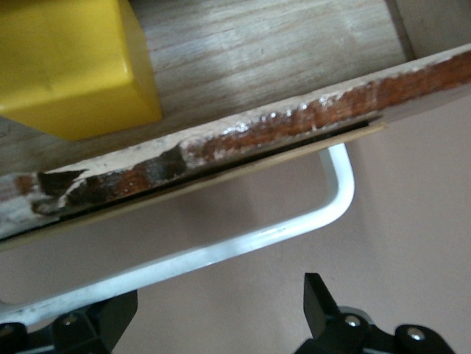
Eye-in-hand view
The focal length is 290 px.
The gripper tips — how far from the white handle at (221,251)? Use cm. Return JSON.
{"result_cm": 5.0}
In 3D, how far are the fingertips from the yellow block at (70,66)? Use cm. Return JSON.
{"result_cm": 14.1}
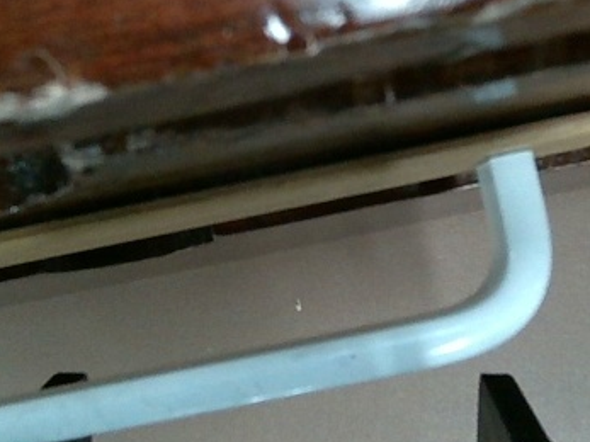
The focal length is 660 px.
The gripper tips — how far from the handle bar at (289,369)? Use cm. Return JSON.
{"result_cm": 6.7}
